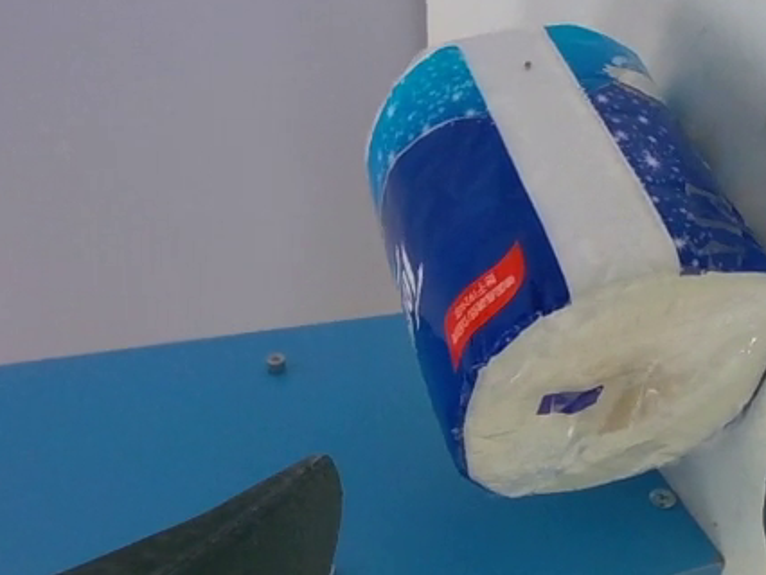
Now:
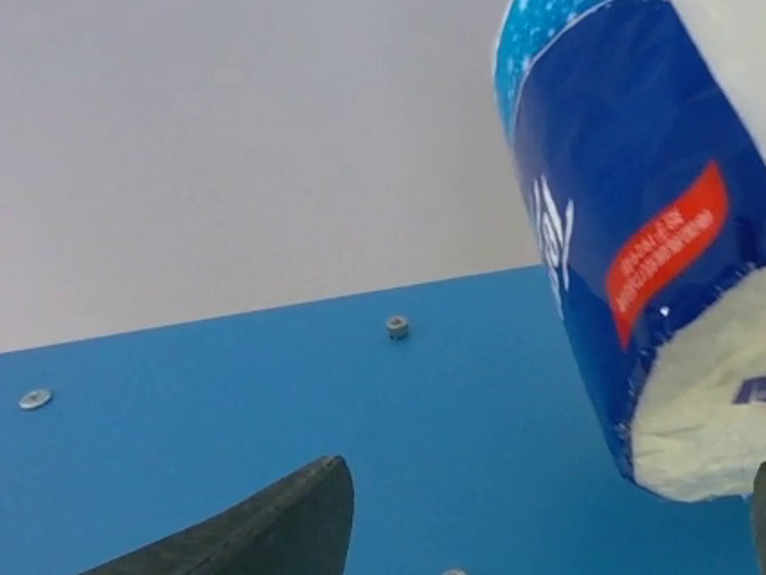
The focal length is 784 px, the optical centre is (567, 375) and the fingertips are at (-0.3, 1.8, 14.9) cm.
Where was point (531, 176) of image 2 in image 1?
[393, 243]
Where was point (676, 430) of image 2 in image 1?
[497, 434]
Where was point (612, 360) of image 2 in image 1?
[448, 380]
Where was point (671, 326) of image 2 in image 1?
[487, 354]
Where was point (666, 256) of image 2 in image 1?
[483, 304]
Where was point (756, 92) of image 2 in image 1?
[549, 194]
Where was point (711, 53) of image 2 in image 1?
[521, 164]
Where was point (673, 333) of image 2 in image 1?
[489, 359]
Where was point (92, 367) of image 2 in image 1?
out of view
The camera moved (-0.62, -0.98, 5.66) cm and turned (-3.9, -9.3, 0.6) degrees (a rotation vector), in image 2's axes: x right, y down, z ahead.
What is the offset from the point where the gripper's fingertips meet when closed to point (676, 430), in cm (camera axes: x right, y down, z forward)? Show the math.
In image 1: (497, 434)
Lens distortion: small
With the camera's turn undone = (497, 434) rotated by (3.9, 9.3, -0.6) degrees = (625, 380)
Shift in x = 625 - 676 = -51 px
Pixels from centre = 625 - 567 = 58 px
Depth = (focal length × move right - pixels from centre × move ahead) / shift = (784 × (-0.62) - 58 × 5.66) / (-51) = (-486.08 - 328.28) / (-51) = -814.36 / (-51) = 16.0 cm
Right of the camera = (x - centre x) × depth / focal length = (676 - 567) × 16.0 / 784 = 2.2 cm
Down from the camera = (y - centre y) × depth / focal length = (430 - 375) × 16.0 / 784 = 1.1 cm
Offset = (right, down, depth) - fingertips = (2.2, 1.1, 16.0) - (-0.3, 1.8, 14.9) = (2.5, -0.7, 1.1) cm
Would closing now pinch that exact spot? maybe
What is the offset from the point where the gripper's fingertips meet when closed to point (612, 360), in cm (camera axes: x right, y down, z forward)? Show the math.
In image 1: (448, 380)
Lens distortion: small
With the camera's turn undone = (448, 380) rotated by (3.9, 9.3, -0.6) degrees = (576, 327)
Shift in x = 576 - 612 = -36 px
Pixels from centre = 576 - 567 = 9 px
Depth = (focal length × move right - pixels from centre × move ahead) / shift = (784 × (-0.62) - 9 × 5.66) / (-36) = (-486.08 - 50.94) / (-36) = -537.02 / (-36) = 14.9 cm
Right of the camera = (x - centre x) × depth / focal length = (612 - 567) × 14.9 / 784 = 0.9 cm
Down from the camera = (y - centre y) × depth / focal length = (360 - 375) × 14.9 / 784 = -0.3 cm
Offset = (right, down, depth) - fingertips = (0.9, -0.3, 14.9) - (-0.3, 1.8, 14.9) = (1.2, -2.1, 0.0) cm
Would closing now pinch that exact spot? no
